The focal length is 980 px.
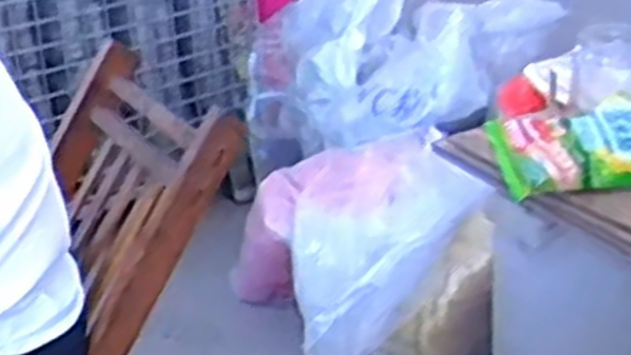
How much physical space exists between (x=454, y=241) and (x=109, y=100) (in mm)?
591

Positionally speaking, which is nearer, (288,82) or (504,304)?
(504,304)

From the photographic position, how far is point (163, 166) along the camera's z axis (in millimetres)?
1163

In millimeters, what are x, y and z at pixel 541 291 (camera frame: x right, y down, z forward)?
(292, 147, 1296)

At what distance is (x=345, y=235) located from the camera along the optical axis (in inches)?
62.71

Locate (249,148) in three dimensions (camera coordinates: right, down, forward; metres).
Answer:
(-0.137, -0.061, 2.038)

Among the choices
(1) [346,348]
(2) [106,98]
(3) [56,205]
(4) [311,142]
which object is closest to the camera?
(3) [56,205]

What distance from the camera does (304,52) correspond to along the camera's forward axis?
198.3 cm

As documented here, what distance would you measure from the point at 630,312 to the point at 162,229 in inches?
24.08

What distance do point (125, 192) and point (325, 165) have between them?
486 mm

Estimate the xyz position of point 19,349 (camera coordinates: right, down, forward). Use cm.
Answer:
(-29.3, 17.1, 96.4)

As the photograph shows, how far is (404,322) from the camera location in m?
1.53

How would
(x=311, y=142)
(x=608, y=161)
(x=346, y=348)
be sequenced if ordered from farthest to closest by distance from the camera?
(x=311, y=142) → (x=346, y=348) → (x=608, y=161)

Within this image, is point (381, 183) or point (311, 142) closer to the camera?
point (381, 183)

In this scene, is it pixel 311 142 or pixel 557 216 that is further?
pixel 311 142

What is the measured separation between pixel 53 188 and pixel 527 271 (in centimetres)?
62.0

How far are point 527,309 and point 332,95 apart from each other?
2.606 ft

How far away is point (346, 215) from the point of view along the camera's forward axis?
1626 mm

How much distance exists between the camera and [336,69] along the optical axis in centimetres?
197.4

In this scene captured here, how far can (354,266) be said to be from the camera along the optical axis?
1.55m

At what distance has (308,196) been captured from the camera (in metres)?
1.65

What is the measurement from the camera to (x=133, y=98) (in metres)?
1.23

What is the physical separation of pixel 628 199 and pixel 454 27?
70.0 centimetres
